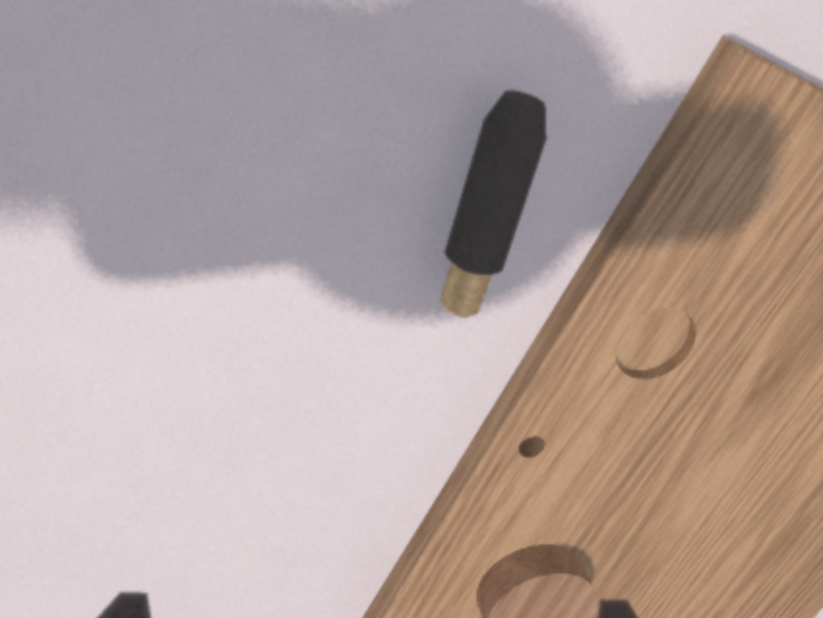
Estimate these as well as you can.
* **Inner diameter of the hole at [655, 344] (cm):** 2.2 centimeters
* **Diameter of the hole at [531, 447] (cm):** 0.7 centimeters
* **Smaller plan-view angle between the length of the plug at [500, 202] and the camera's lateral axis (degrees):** 76°
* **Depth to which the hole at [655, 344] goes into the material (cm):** 0.4 centimeters
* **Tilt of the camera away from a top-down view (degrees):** 36°
